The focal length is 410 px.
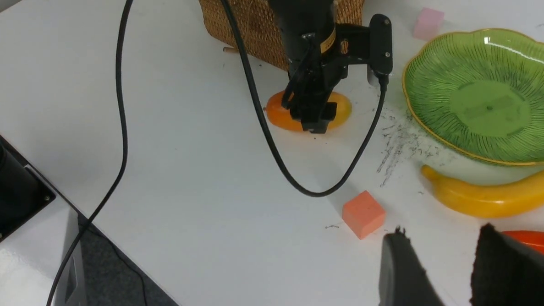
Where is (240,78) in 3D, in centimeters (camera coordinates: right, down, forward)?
(-5.1, -12.2, 68.1)

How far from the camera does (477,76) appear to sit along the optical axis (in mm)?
619

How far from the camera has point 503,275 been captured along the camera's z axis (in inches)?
3.78

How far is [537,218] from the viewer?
0.483m

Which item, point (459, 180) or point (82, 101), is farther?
point (82, 101)

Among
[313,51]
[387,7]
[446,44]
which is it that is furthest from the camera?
[387,7]

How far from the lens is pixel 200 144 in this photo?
1.989 ft

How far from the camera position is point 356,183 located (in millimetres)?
538

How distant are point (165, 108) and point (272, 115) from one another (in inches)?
7.27

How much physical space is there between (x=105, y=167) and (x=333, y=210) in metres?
0.330

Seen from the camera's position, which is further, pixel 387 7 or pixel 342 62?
pixel 387 7

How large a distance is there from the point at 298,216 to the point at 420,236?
14.6 centimetres

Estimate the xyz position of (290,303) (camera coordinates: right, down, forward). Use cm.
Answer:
(2.0, 16.6, 45.6)

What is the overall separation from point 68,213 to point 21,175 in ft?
0.243

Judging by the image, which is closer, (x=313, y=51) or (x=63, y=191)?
(x=313, y=51)

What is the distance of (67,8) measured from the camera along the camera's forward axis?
86.2 cm

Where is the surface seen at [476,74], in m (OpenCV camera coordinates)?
(0.304, -0.116, 0.620)

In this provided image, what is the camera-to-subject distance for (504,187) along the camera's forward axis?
0.473 meters

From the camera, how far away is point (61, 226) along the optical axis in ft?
1.813

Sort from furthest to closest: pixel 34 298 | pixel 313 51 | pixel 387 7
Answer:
pixel 387 7, pixel 34 298, pixel 313 51

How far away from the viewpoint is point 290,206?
0.528 metres

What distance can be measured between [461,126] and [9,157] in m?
0.588
